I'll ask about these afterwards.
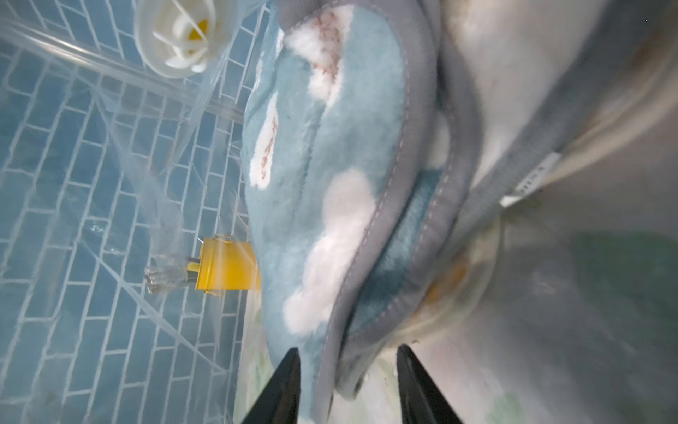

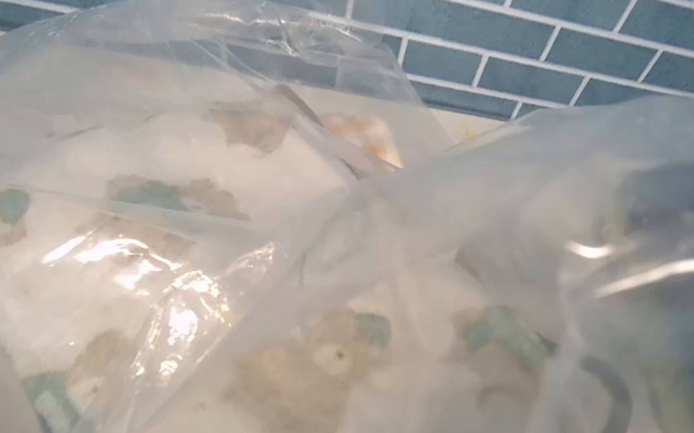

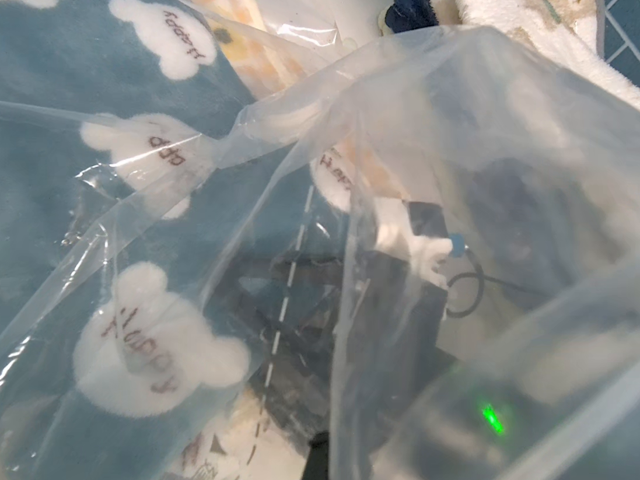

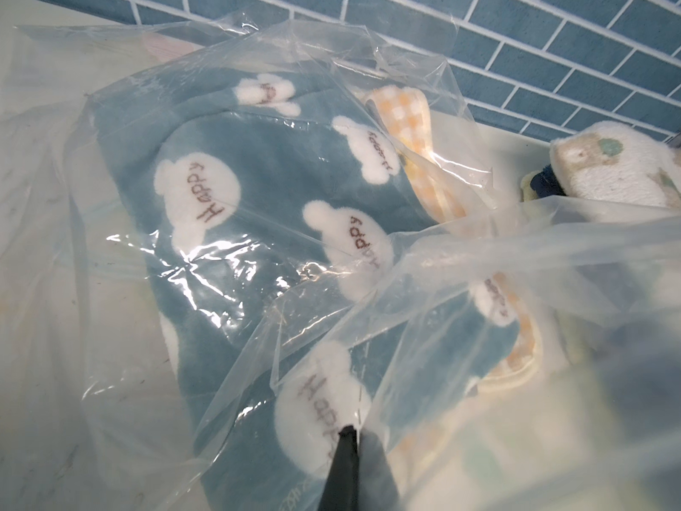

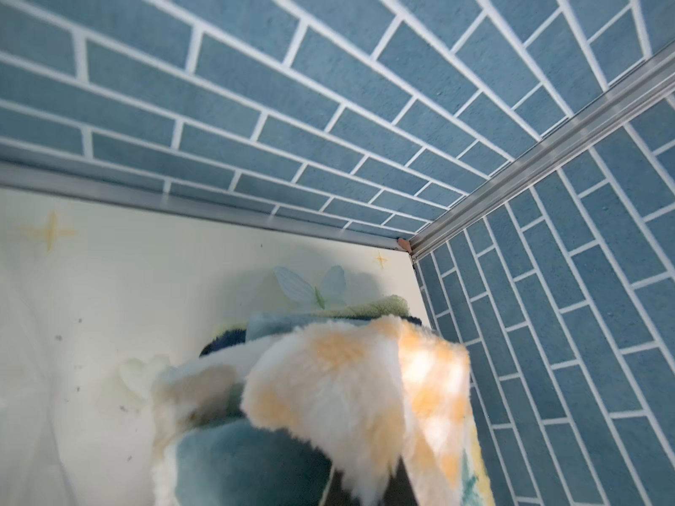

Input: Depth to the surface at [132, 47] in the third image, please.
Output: It's 201 millimeters away.
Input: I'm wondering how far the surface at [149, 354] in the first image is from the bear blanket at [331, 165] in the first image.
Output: Roughly 649 millimeters in a straight line.
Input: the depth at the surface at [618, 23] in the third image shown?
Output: Somewhere near 543 millimeters.
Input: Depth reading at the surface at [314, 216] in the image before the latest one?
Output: 192 millimeters from the camera.
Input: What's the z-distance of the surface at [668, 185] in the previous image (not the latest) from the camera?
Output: Depth: 266 millimeters.
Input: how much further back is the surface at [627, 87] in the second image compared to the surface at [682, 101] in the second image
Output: It's 69 millimeters deeper.
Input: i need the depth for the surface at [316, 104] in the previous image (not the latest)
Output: I'd say 227 millimeters.
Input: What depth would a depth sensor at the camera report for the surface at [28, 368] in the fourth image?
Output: I'd say 183 millimeters.
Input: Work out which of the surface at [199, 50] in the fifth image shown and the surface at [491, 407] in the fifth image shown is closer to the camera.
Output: The nearer one is the surface at [199, 50] in the fifth image shown.
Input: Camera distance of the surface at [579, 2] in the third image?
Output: About 377 millimeters.
